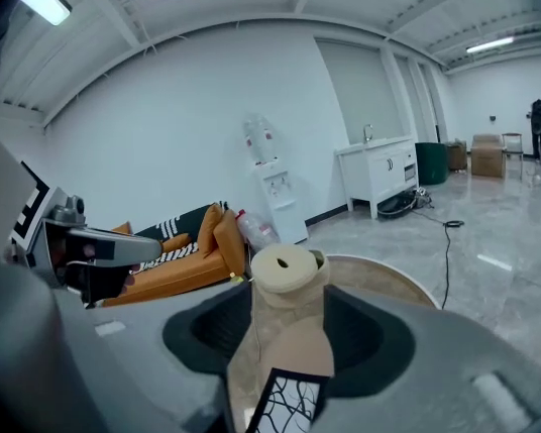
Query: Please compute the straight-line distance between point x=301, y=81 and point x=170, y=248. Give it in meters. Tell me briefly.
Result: 2.33 m
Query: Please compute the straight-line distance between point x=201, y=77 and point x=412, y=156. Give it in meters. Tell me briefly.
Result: 2.75 m
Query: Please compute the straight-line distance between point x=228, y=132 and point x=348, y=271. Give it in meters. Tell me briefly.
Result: 1.63 m
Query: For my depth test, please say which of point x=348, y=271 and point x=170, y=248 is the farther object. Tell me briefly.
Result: Farther: point x=170, y=248
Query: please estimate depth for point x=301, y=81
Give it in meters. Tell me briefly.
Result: 1.41 m.
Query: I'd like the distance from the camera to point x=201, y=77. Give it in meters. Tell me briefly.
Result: 1.24 m, roughly.
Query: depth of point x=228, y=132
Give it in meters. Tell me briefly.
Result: Depth: 1.47 m.
